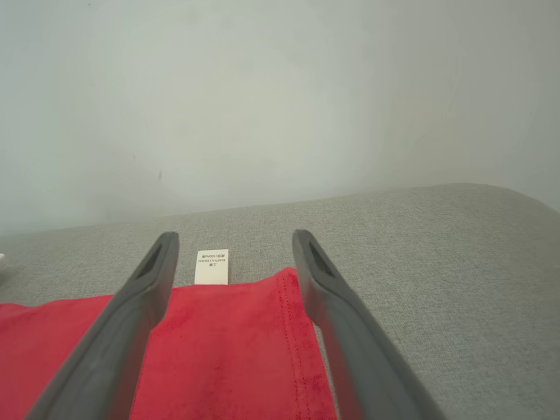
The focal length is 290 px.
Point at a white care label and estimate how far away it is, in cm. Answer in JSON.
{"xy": [210, 275], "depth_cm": 23.0}
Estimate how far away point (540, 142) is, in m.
0.43
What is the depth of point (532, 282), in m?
0.19
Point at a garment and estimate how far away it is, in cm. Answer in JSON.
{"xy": [234, 365], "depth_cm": 16.4}
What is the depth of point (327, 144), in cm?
44.7
